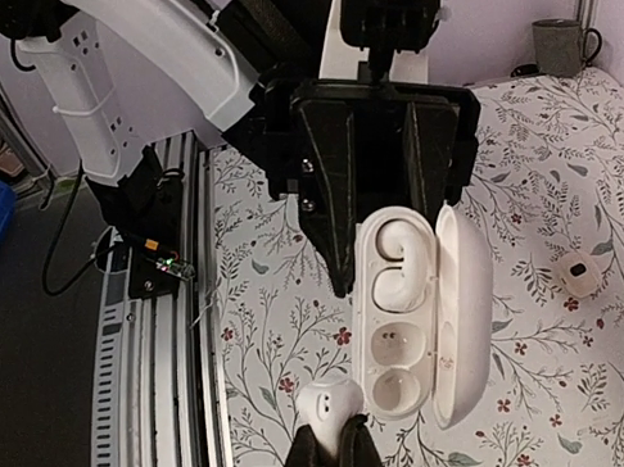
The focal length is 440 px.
Question: Depth reading at the spot at pixel 482,21 (inches)?
Answer: 25.1

Question: For this image, determine the depth of the spot at pixel 357,19. In inches, please.
Answer: 5.8

Question: Any idea how far the spot at pixel 338,430 is from the spot at pixel 125,105 (inches)?
Answer: 27.7

Question: How far back from the lens is the spot at pixel 338,430 (inches)?
Answer: 3.4

